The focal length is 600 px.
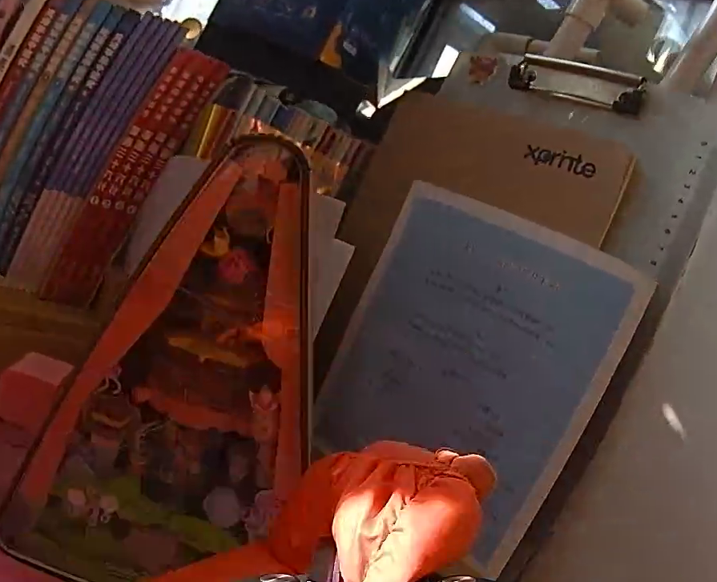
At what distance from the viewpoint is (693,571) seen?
226 mm

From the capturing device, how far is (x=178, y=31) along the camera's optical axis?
40.3 centimetres

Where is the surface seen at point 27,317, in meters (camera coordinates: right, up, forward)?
(-0.226, -0.009, 0.368)

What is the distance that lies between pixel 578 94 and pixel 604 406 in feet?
0.624

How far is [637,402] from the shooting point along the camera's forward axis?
0.278 meters

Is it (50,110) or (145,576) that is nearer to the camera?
(145,576)

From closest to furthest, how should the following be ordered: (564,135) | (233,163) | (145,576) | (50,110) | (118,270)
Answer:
(233,163)
(145,576)
(564,135)
(50,110)
(118,270)

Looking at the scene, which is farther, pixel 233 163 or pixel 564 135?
pixel 564 135

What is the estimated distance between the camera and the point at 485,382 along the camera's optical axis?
319mm

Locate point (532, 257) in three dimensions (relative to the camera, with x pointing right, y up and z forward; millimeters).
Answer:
(94, 20, 319)

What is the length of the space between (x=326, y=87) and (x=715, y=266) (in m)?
0.290

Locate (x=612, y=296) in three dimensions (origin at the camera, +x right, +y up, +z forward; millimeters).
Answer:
(129, 1, 289)

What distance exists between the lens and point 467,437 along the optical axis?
317mm

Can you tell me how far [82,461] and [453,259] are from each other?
0.230 meters

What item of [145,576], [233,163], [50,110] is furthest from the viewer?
[50,110]

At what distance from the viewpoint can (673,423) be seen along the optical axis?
10.23 inches

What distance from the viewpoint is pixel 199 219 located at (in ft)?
0.771

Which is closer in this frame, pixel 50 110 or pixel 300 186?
pixel 300 186

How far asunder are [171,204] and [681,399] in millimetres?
326

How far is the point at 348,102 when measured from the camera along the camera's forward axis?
1.437 feet

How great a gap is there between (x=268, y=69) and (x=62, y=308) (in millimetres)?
227

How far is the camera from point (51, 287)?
1.317 feet

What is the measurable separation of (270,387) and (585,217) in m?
0.191
